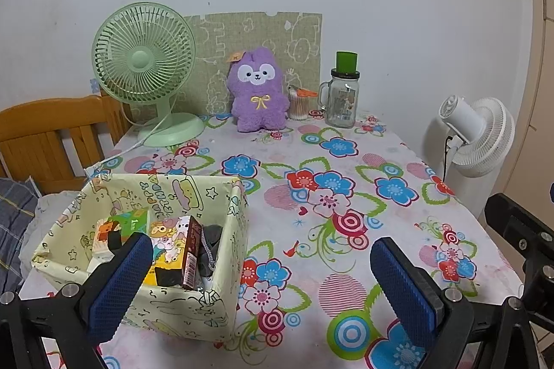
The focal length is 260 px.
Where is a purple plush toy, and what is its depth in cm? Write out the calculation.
Position in the image: (256, 78)
Opposite edges: (232, 94), (282, 86)
Apparent size = sqrt((282 - 232)^2 + (94 - 86)^2) = 51 px
Real size ≈ 12.2 cm
Distance from the camera = focal length * real size / apparent size = 260 * 12.2 / 51 = 62.2 cm
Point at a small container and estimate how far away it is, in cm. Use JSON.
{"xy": [338, 103], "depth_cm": 61.5}
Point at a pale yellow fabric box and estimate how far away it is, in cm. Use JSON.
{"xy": [198, 315], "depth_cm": 17.4}
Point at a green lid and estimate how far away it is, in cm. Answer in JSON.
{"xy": [346, 61], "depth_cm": 56.9}
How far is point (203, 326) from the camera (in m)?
0.185
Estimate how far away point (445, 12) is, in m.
0.611
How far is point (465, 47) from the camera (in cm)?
67.0
